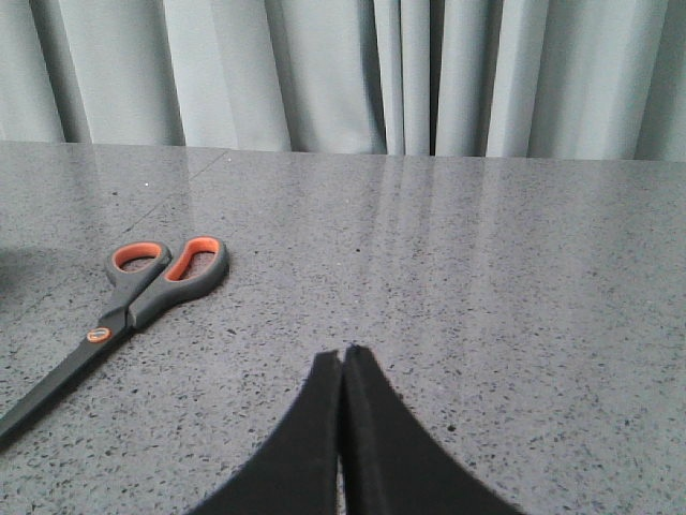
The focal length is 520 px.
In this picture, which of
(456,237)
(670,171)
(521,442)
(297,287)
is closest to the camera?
(521,442)

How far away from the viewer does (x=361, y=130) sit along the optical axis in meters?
0.646

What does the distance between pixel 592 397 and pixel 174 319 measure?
21.6 centimetres

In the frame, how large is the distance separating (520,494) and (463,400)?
49 millimetres

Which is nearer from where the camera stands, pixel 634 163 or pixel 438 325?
pixel 438 325

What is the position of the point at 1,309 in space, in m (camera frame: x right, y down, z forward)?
(-0.200, 0.036, 0.306)

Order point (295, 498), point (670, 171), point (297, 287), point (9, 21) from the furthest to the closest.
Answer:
point (9, 21)
point (670, 171)
point (297, 287)
point (295, 498)

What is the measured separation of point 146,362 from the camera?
261 millimetres

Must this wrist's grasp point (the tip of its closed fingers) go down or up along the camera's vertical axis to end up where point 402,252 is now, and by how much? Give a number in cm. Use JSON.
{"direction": "up", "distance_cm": 2.7}

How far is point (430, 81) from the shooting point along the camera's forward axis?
60.2 cm

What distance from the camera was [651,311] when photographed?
0.985 ft

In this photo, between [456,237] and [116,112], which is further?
[116,112]

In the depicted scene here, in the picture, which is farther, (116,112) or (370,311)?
(116,112)

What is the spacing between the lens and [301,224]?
419 millimetres

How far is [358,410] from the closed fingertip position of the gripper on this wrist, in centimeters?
3.1

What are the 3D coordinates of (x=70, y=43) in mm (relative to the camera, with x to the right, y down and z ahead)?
(-312, -229, 597)

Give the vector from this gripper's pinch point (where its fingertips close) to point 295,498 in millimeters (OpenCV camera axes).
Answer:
(-7, -2, -54)

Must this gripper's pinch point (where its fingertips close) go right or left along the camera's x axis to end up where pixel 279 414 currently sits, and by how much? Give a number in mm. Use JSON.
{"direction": "left", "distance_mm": 30}

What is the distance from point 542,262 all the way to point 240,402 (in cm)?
22.5

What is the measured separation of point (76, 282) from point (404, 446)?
12.39 inches

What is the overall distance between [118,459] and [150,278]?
0.435 feet

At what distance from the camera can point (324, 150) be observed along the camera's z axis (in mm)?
663

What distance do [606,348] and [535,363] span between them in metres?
0.041

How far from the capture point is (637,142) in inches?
23.15

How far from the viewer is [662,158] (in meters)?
0.588

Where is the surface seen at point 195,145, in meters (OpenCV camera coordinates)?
(-0.185, -0.123, 0.643)

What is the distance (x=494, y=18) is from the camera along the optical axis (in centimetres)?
56.4
